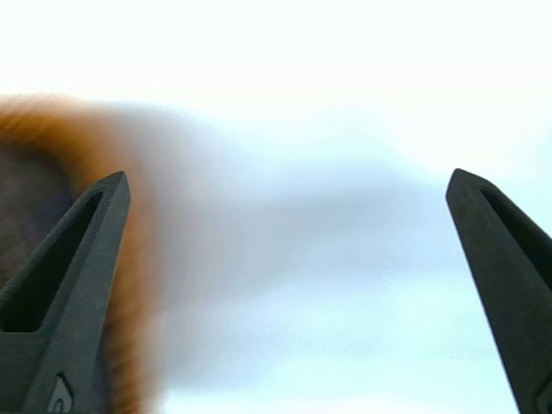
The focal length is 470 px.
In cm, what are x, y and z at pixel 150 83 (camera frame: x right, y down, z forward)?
(-9.2, -9.0, 33.5)

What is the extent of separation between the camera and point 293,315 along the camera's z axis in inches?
14.07

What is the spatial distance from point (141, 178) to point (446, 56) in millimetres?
229

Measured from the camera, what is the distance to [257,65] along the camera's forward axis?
324 mm

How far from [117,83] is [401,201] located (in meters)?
0.221

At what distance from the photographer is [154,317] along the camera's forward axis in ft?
1.221

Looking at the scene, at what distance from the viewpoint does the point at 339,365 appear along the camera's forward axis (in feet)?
1.186

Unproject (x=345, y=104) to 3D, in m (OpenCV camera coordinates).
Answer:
(0.047, -0.070, 0.323)

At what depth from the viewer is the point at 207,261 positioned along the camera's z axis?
0.357m

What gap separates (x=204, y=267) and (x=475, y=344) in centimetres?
20.6

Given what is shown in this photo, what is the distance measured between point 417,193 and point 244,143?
125 millimetres

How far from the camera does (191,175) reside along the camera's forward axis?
34.5 centimetres

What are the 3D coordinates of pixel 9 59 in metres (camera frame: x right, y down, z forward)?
(-0.204, -0.113, 0.342)

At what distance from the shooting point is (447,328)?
1.138 feet

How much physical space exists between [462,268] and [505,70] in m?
0.135

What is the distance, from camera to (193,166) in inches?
13.52

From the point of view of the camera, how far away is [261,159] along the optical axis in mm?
337

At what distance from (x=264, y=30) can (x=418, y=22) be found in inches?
3.94
